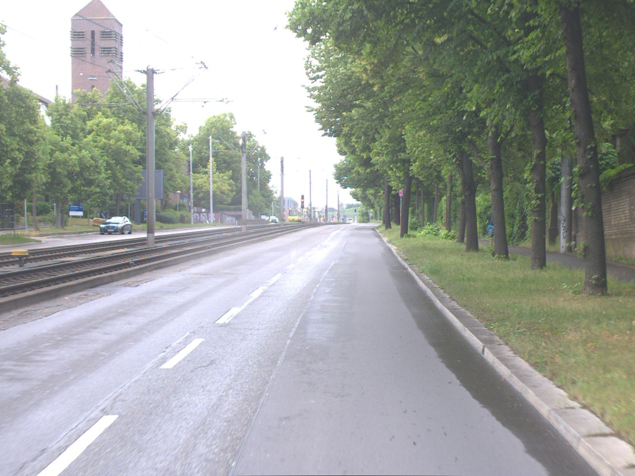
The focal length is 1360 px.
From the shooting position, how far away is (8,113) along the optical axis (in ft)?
242

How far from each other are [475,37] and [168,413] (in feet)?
67.8

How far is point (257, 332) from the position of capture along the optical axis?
17.3m

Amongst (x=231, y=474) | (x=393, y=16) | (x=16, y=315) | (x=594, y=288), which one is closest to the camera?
(x=231, y=474)

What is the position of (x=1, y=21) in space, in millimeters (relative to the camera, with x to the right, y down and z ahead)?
(-17210, -11725, 74317)

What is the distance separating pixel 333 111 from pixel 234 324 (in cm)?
2647

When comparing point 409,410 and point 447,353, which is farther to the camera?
point 447,353

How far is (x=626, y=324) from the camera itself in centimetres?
1570

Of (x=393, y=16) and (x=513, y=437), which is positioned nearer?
(x=513, y=437)

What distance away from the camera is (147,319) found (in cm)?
1877

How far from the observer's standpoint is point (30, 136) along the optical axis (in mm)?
73817

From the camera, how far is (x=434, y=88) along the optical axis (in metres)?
38.5

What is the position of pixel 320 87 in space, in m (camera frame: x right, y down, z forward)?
(0.09, -4.92, 44.64)

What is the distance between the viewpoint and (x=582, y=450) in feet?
28.4

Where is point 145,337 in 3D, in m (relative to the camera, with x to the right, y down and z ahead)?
(-2.08, 1.20, 16.49)

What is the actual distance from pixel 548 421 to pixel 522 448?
1.07 metres

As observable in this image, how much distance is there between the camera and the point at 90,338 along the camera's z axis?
1602cm

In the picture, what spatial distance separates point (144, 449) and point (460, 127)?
29535 millimetres

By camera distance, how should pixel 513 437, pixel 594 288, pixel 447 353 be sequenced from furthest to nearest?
pixel 594 288 > pixel 447 353 > pixel 513 437

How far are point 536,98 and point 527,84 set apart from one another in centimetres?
36

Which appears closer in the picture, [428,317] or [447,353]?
[447,353]

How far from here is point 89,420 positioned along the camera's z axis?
9.92 meters

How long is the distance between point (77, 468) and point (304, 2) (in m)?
23.7
